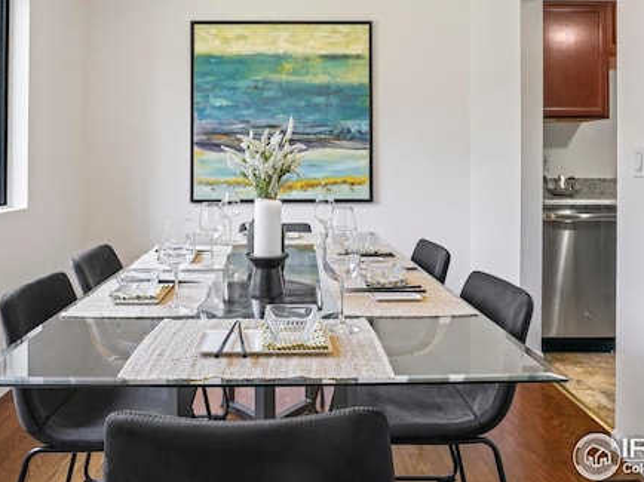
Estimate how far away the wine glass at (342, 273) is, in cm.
159.3
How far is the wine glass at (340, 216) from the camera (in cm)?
206.2
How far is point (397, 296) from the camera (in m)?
1.623
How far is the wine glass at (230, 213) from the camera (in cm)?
342.6
